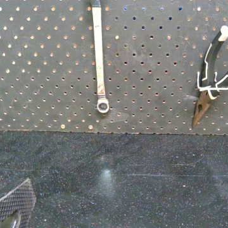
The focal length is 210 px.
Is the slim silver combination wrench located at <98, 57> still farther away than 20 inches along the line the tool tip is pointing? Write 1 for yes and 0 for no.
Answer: 0
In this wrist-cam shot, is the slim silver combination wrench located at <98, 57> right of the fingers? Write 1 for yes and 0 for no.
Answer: 0
